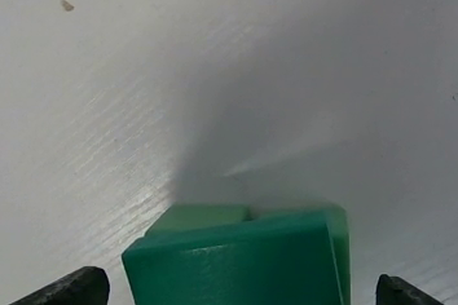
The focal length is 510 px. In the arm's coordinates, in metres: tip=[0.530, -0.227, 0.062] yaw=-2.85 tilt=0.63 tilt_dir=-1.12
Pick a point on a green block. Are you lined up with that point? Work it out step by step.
Green block: at (233, 281)
Going straight down, the gripper lands at: (238, 283)
Gap right in the picture ≈ 0.000 m
Gap up in the picture ≈ 0.004 m
Picture right, in the arm's axes = (cos(yaw), sin(yaw)) = (cos(-2.85), sin(-2.85)) = (-0.958, -0.287)
Picture up, in the arm's axes = (-sin(yaw), cos(yaw)) = (0.287, -0.958)
Move = gap right × picture right + gap up × picture up = 0.000 × (-0.958, -0.287) + 0.004 × (0.287, -0.958) = (0.001, -0.004) m
Target = tip + move = (0.530, -0.227) + (0.001, -0.004) = (0.531, -0.231) m
Length of the move = √(0.001² + (-0.004)²) = 0.004 m
Lined up (within 0.02 m)? 0.004 < 0.02, so yes
